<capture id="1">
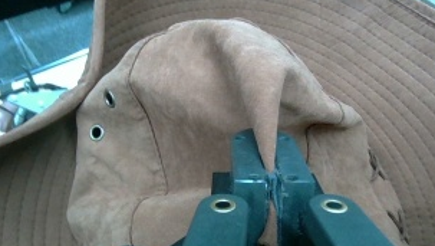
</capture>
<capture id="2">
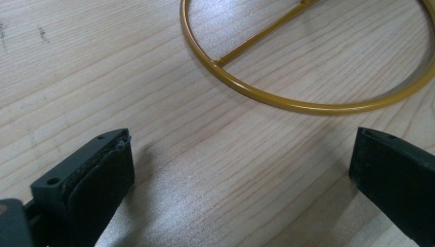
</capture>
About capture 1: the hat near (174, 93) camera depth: 6 inches
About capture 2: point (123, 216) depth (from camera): 3 inches
